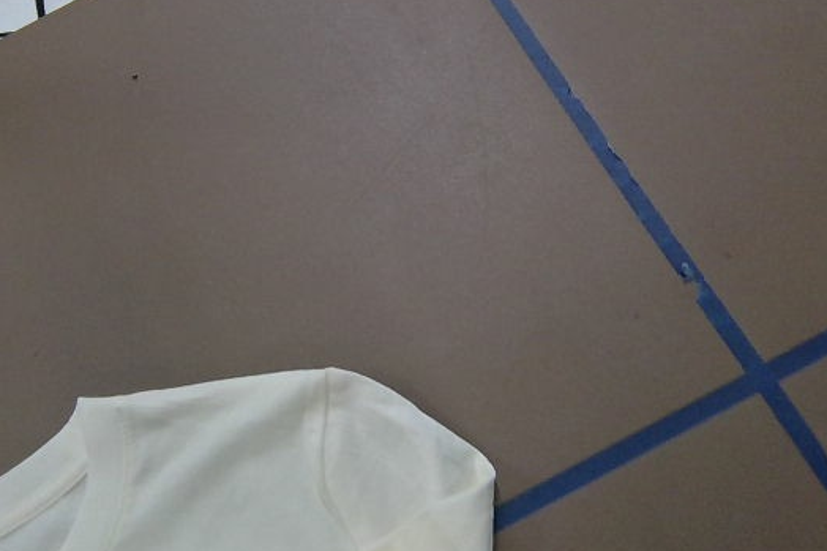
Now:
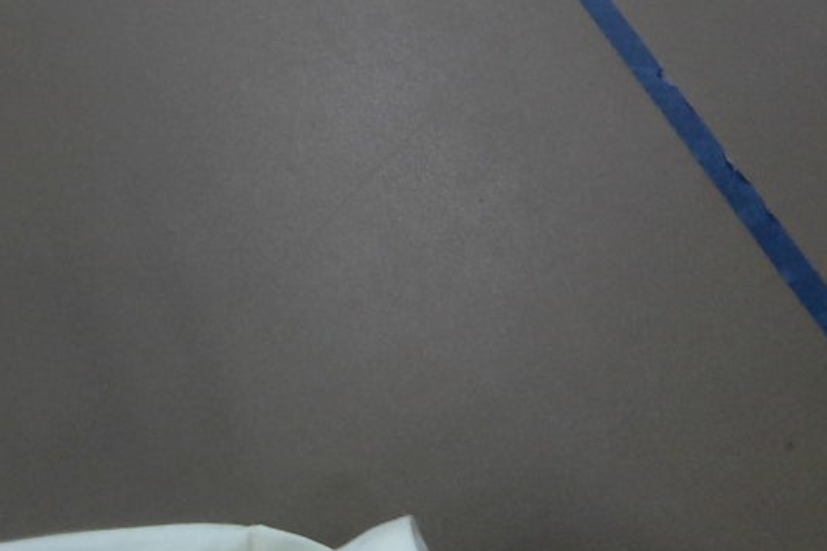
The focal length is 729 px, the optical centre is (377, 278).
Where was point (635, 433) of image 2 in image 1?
[545, 311]
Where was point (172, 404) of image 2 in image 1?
[276, 306]
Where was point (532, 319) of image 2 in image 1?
[487, 248]
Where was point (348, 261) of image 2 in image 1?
[376, 218]
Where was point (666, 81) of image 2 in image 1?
[573, 96]
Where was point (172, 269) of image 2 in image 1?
[270, 227]
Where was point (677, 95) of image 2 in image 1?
[579, 105]
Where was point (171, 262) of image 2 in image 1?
[268, 223]
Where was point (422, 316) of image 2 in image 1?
[421, 249]
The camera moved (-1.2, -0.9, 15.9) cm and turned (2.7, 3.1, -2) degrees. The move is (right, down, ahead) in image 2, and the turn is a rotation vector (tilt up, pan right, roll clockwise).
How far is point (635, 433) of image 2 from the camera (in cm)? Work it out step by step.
In image 1: (545, 311)
Lens distortion: small
Corrected for the turn = (545, 311) rotated by (-2.7, -3.1, 2) degrees = (503, 350)
Disparity in x = 503 - 635 = -132 px
Pixels from centre = 503 - 377 = 126 px
Depth = (focal length * move right - pixels from centre * move ahead) / disparity = (729 * (-1.2) - 126 * 15.9) / (-132) = (-874.8 - 2003.4) / (-132) = -2878.2 / (-132) = 21.8 cm
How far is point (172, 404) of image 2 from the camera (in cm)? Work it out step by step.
In image 1: (276, 306)
Lens distortion: small
Corrected for the turn = (276, 306) rotated by (-2.7, -3.1, 2) degrees = (234, 337)
Disparity in y = 337 - 404 = -67 px
Pixels from centre = 337 - 278 = 59 px
Depth = (focal length * move down - pixels from centre * move ahead) / disparity = (729 * (-0.9) - 59 * 15.9) / (-67) = (-656.1 - 938.1) / (-67) = -1594.2 / (-67) = 23.8 cm
